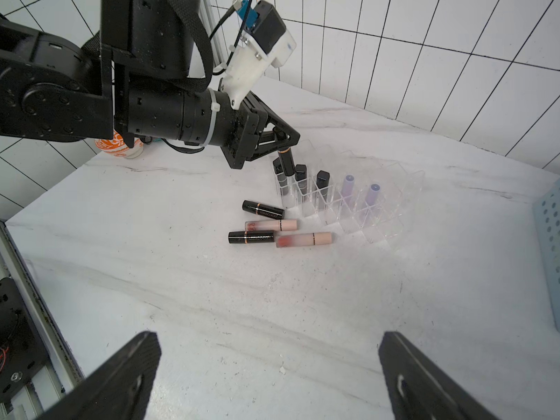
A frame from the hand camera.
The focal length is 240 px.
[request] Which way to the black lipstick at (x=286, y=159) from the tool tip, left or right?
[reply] right
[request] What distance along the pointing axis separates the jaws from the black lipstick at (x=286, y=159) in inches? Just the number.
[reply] 11.1
